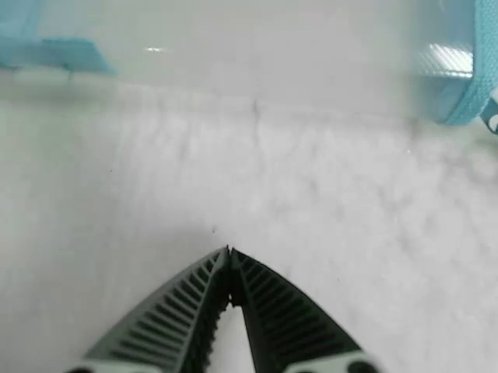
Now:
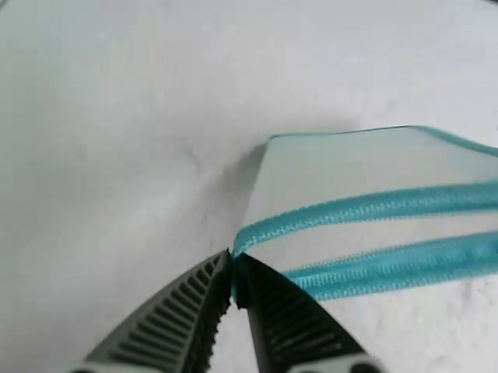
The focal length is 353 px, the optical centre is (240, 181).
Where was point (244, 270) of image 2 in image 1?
on the gripper
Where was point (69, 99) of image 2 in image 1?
out of view
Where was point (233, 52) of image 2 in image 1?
out of view
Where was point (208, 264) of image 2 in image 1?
on the gripper
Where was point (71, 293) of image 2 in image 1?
out of view
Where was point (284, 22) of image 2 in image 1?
out of view
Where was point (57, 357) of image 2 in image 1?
out of view
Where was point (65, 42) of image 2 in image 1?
out of view
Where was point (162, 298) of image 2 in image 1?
on the gripper
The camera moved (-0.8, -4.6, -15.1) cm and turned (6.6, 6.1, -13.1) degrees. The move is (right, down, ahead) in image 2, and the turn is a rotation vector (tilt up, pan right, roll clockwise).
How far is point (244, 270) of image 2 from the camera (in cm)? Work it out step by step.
Match in image 1: it moves with the camera, so can't triangulate
Estimated depth ≈ 11.7 cm
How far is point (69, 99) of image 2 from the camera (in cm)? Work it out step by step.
Match in image 1: out of view, so can't triangulate
Estimated depth ≈ 29.2 cm
